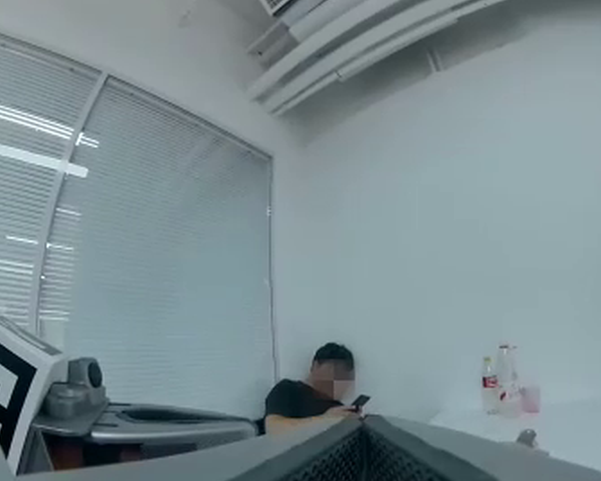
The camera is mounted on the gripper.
> I'm trying to figure out if the spot at (539, 442) or the spot at (338, 266) is closer to the camera. Which? Answer in a sentence.
The spot at (539, 442) is in front.
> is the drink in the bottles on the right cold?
Can't tell the drink's temperature from a photo.
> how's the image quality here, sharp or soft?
Soft and a bit hazy
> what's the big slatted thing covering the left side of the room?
It's a window with horizontal blinds.
> Verify: the spot @ (524, 437) has smaller depth from the camera than the spot at (259, 282).
Yes.
> What's the depth of the spot at (449, 359) in this frame? Tell me briefly.
Roughly 1022 mm.
